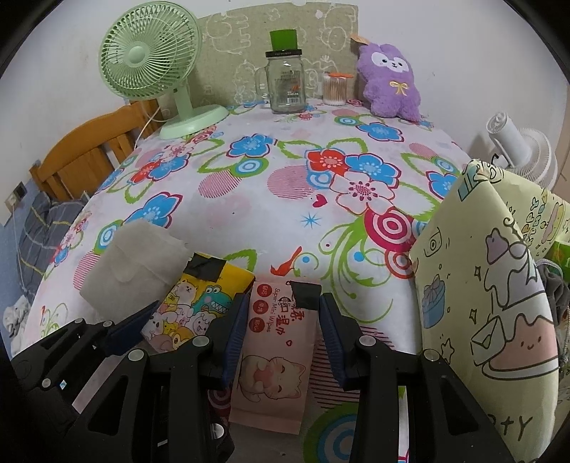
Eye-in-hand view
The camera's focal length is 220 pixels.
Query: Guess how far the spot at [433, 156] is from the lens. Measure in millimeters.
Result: 264
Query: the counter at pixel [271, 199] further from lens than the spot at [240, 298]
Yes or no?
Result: Yes
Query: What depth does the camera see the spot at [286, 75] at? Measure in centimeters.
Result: 33.2
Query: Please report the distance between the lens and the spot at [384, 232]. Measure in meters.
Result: 0.179
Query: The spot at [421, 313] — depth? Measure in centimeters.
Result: 12.0
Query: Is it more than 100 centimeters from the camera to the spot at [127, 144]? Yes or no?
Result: No
